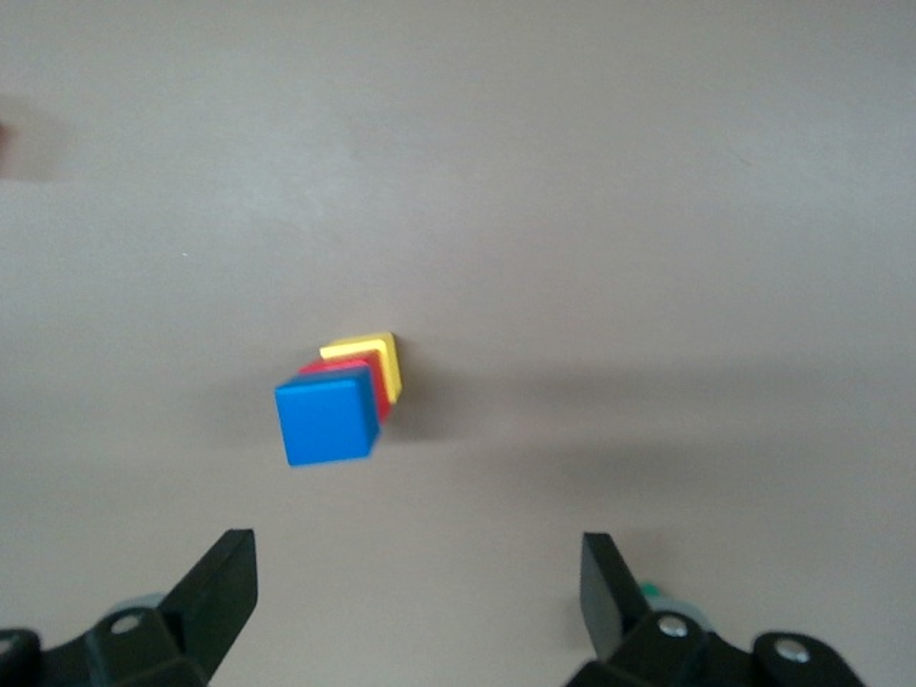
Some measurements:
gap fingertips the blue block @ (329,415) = 17.5cm
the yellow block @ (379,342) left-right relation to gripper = Left
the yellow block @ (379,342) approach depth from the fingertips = 26.5cm
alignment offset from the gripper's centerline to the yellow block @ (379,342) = Left 4.9cm, up 3.2cm
